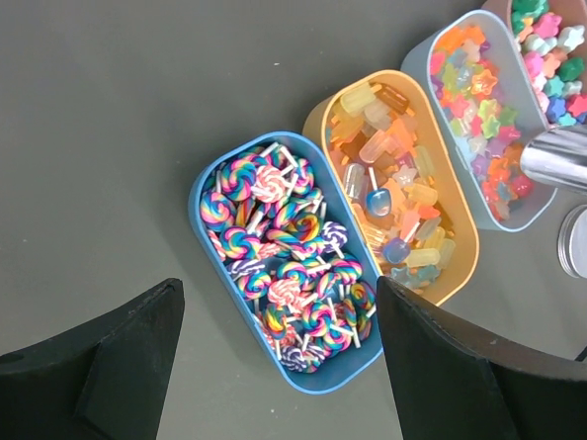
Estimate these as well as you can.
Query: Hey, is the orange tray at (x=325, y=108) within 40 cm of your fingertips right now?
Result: yes
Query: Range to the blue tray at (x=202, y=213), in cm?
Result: ~24.6 cm
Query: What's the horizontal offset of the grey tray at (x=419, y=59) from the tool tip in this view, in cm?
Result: 11.2 cm to the right
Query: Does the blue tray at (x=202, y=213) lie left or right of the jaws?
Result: left
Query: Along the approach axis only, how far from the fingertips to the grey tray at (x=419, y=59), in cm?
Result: ~22.7 cm
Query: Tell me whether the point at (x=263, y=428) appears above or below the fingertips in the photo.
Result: below
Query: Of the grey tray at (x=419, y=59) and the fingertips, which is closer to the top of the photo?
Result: the grey tray at (x=419, y=59)
